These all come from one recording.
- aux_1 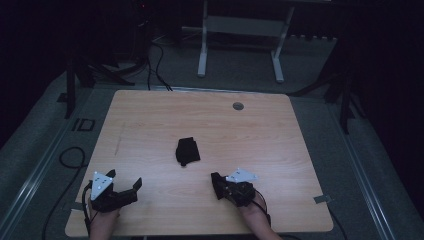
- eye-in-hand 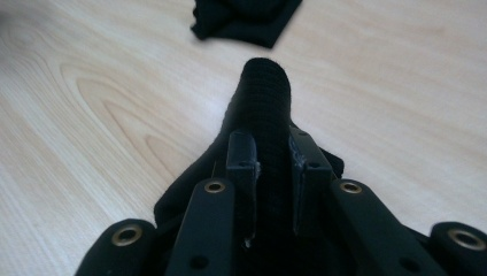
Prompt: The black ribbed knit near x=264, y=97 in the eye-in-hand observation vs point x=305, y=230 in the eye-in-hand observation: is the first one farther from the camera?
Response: yes

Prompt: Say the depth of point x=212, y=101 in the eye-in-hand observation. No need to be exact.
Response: 0.18 m

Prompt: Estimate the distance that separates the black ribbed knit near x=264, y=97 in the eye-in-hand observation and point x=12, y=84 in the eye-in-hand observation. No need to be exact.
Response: 0.22 m

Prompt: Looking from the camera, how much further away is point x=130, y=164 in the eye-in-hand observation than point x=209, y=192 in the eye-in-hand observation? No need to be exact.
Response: 0.09 m

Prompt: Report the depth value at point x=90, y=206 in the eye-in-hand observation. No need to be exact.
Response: 0.14 m

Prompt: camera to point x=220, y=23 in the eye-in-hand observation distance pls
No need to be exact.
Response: 0.21 m

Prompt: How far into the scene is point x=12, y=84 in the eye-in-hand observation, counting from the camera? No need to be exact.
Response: 0.20 m

